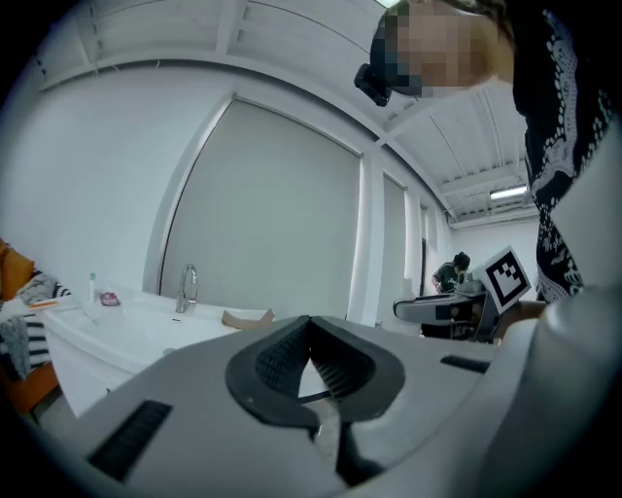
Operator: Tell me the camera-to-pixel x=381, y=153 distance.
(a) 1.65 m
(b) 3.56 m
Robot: (a) 1.65 m
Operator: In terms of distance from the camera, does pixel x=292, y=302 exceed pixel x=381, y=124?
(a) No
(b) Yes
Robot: (a) No
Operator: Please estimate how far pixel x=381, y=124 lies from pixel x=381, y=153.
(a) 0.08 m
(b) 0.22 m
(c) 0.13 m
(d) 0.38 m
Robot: (d) 0.38 m
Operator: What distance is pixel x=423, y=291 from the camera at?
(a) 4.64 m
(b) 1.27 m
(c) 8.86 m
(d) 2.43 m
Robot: (d) 2.43 m
